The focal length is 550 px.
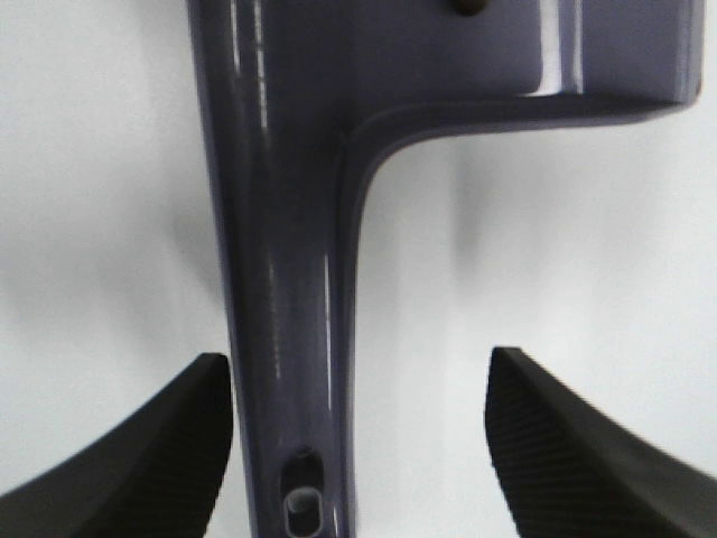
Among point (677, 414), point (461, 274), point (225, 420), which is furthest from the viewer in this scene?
point (677, 414)

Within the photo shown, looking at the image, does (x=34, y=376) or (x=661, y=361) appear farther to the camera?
(x=661, y=361)

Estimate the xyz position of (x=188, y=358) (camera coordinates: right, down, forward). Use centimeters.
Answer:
(-4.2, 2.9, 14.0)

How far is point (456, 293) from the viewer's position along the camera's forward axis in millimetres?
148

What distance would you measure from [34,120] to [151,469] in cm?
7.5

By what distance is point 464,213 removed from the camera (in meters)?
0.139

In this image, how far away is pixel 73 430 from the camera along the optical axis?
14.2 cm

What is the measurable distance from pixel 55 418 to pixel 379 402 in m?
0.084

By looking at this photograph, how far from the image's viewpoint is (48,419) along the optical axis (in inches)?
5.51

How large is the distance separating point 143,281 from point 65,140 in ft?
0.115

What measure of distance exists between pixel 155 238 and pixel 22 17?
0.049 m

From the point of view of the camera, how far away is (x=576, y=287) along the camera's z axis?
154 mm

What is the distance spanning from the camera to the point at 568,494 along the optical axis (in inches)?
3.27

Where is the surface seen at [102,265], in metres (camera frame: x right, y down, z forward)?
(-0.057, 0.005, 0.126)

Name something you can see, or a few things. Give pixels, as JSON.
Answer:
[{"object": "dustpan handle", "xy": [286, 325]}]

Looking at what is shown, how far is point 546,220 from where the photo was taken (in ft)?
0.474

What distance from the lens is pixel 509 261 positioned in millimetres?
147

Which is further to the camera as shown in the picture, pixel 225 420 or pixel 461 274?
pixel 461 274
